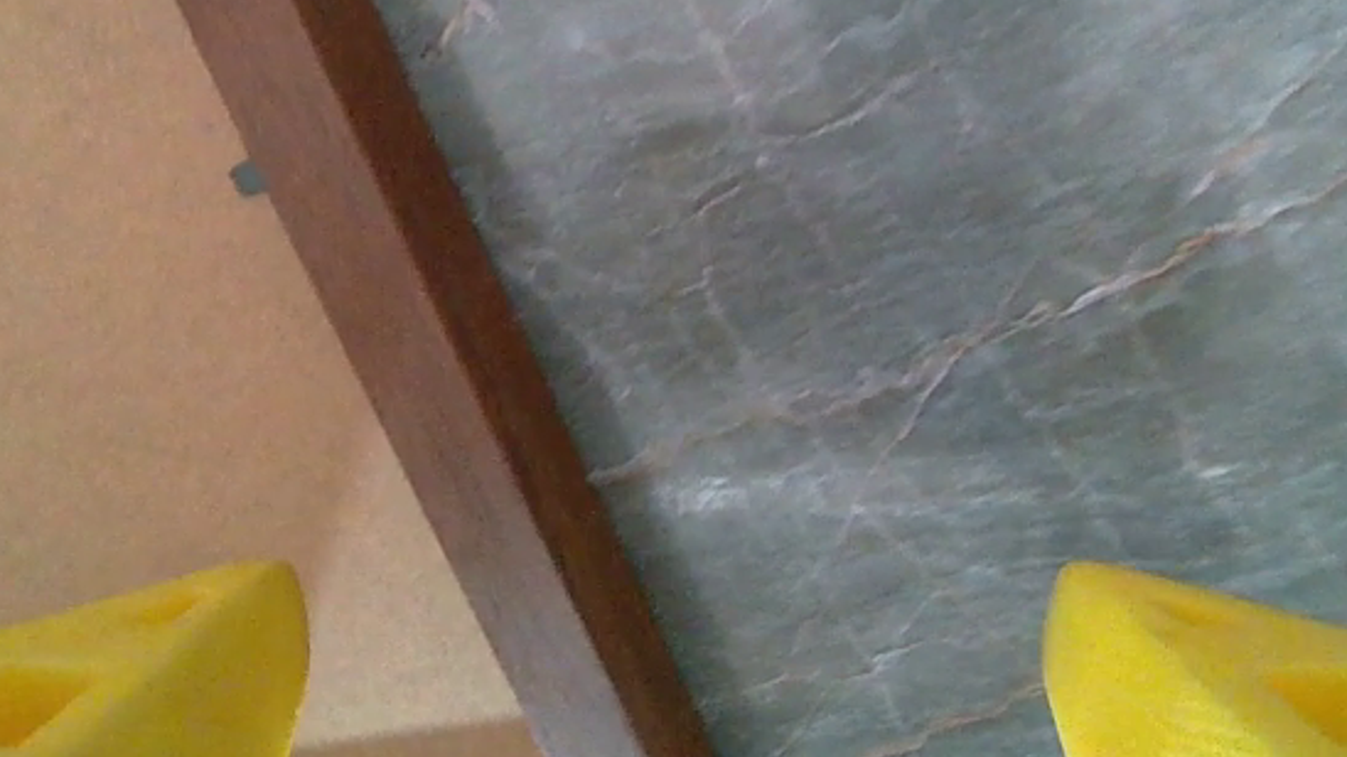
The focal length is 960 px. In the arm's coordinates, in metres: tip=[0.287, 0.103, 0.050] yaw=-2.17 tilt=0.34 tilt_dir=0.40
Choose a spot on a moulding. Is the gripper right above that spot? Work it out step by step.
Moulding: pixel (345, 207)
Spot straight below the gripper: (754, 445)
Offset right in the picture: about -0.046 m
Offset up in the picture: about 0.032 m
Picture right, in the arm's axes = (cos(yaw), sin(yaw)) = (cos(-2.17), sin(-2.17)) = (-0.564, -0.826)
Picture up, in the arm's axes = (-sin(yaw), cos(yaw)) = (0.826, -0.564)
Move = offset right * picture right + offset up * picture up = -0.046 * (-0.564, -0.826) + 0.032 * (0.826, -0.564) = (0.052, 0.020) m
Goal = tip + move = (0.287, 0.103) + (0.052, 0.020) = (0.339, 0.123) m
Distance to move = sqrt(0.052^2 + 0.020^2) = 0.056 m
Lined up (within 0.02 m)? 0.056 >= 0.02, so no
